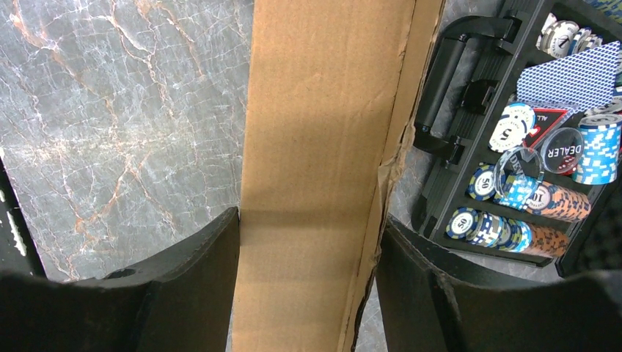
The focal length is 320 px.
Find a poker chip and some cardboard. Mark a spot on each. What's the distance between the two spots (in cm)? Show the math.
Poker chip: pixel (460, 227), depth ≈ 35.2 cm
Cardboard: pixel (333, 89), depth ≈ 12.8 cm
Offset across the image ≈ 18.4 cm
Depth offset = 35.2 − 12.8 = 22.4 cm
Total distance = √(offset across the image² + depth offset²) = √(18.4² + 22.4²) = 29.0 cm
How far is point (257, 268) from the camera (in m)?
0.15
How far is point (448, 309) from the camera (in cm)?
6.6
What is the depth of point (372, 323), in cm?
43.9
